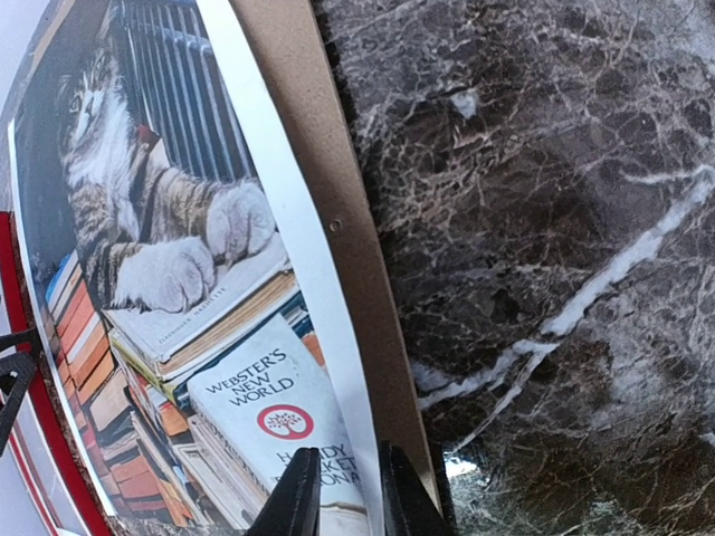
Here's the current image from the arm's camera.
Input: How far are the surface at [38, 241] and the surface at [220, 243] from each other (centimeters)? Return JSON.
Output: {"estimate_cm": 23.7}
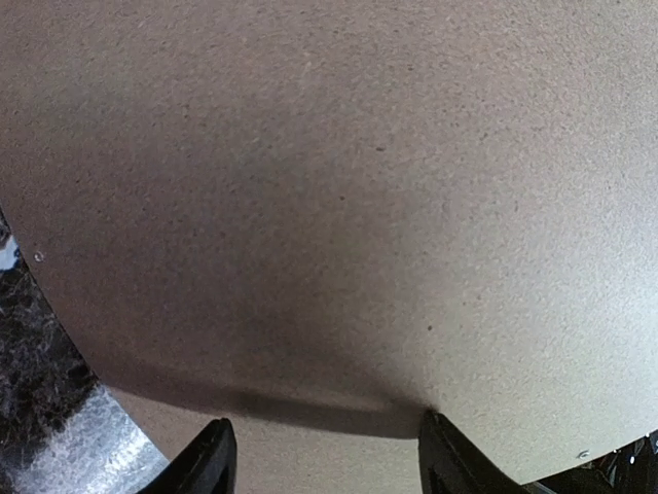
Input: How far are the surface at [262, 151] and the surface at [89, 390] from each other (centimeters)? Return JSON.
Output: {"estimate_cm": 10.5}
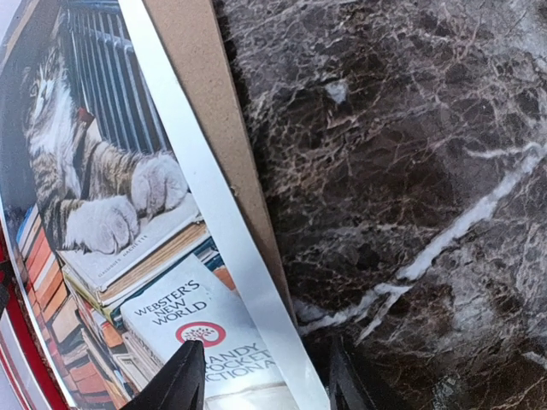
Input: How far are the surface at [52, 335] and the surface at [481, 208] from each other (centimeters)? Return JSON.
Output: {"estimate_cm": 31.7}
